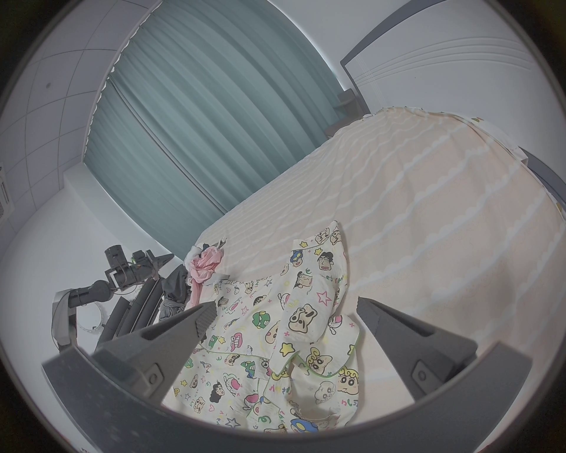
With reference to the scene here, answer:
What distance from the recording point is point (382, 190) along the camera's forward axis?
0.309 m

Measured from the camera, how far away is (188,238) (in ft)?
6.846

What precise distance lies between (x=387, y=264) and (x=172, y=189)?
2.126 m

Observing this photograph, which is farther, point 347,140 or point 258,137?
point 258,137

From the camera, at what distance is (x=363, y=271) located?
262 millimetres

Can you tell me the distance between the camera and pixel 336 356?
17.4 cm

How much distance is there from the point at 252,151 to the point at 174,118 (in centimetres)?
90.6

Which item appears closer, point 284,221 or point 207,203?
point 284,221

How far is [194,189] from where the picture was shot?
1.599 metres

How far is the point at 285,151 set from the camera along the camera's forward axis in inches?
53.07

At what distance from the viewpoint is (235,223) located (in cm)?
103.3

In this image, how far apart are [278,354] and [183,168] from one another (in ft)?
6.150

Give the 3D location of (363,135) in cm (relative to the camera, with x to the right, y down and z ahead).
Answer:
(30.3, -34.2, 48.0)

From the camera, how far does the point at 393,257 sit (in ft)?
0.751

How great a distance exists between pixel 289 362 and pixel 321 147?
1.116 meters

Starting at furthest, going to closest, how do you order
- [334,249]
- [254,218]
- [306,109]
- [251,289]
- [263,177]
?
[263,177] → [306,109] → [254,218] → [251,289] → [334,249]

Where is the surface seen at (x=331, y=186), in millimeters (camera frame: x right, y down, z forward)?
(176, -143, 522)

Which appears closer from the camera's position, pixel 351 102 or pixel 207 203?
pixel 351 102

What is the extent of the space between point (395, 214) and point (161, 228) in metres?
2.743

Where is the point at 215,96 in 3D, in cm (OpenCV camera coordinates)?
(-60.5, -116.6, 103.7)

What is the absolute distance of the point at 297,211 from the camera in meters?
0.604

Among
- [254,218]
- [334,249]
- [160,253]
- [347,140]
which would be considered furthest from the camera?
[160,253]

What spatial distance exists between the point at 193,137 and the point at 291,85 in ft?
3.456
